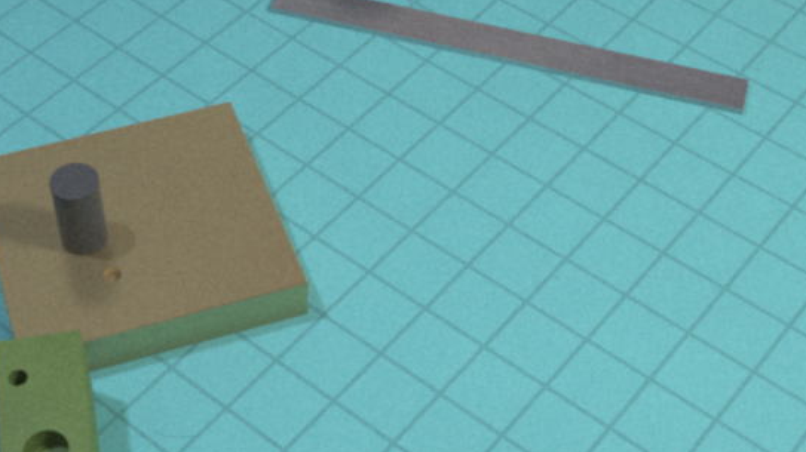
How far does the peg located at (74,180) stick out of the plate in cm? 3.6 centimeters
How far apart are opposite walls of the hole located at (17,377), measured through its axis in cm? 0.8 centimeters
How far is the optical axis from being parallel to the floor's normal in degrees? 40 deg
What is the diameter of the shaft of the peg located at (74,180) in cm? 2.0 centimeters
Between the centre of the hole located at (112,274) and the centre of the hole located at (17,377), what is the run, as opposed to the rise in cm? 7.2 centimeters
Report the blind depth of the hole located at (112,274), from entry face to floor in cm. 0.3 centimeters
